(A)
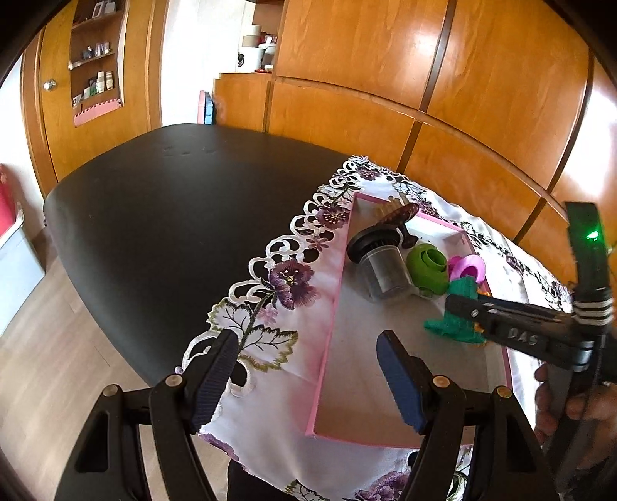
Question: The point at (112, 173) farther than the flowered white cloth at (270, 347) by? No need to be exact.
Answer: That's about 177 millimetres.

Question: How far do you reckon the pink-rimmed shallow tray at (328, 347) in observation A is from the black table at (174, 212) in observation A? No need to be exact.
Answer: Somewhere around 270 millimetres.

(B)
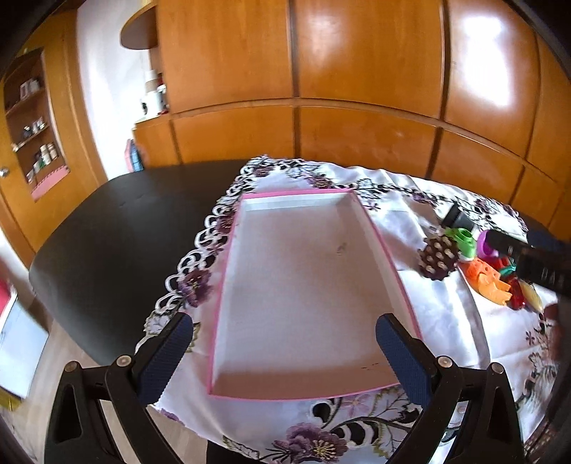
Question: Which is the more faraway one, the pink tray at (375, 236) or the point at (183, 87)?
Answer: My answer is the point at (183, 87).

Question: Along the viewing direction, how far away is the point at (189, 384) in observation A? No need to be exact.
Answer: Roughly 69 millimetres.

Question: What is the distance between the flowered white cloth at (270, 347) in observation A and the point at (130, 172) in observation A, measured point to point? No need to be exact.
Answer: It's about 469 millimetres.

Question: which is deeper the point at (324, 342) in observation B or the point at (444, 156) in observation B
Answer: Probably the point at (444, 156) in observation B.

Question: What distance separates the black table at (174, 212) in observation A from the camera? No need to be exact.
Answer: The depth is 288 millimetres.

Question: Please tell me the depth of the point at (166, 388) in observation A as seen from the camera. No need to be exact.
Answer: Its depth is about 64 millimetres.

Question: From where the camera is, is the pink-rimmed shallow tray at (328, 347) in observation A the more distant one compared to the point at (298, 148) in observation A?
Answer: No

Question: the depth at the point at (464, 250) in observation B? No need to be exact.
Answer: About 249 millimetres.

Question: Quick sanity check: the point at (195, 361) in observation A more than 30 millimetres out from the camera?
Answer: Yes

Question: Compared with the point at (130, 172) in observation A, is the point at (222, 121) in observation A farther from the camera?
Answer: Yes

